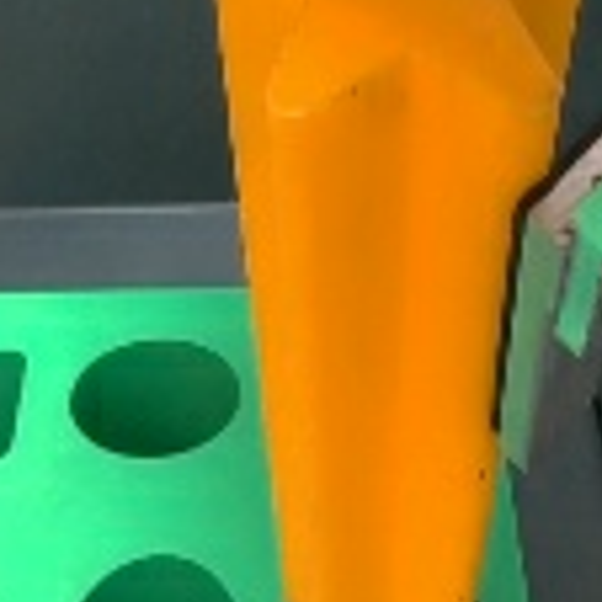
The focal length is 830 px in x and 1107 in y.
The spot at pixel (530, 482) is how far from the spot at pixel (125, 146) (cm)?
=> 21.3 cm
Which object, the spot at pixel (221, 439) or the spot at pixel (530, 482), has more distance to the camera?
=> the spot at pixel (530, 482)
Can you measure the spot at pixel (567, 476) to the spot at pixel (370, 93) (cm)?
=> 24.6 cm
The spot at pixel (567, 476) is further than the spot at pixel (370, 93) by how much (cm)?
=> 21.3 cm
Farther one, the spot at pixel (125, 146) or the spot at pixel (237, 514)?
=> the spot at pixel (125, 146)
From where this photo was taken, how far away is the spot at pixel (242, 444) (cm)?
=> 27.5 cm
What's the as-the-crow-flies distance from the spot at pixel (237, 514) to the spot at pixel (242, 444) (cm)?
=> 2.0 cm
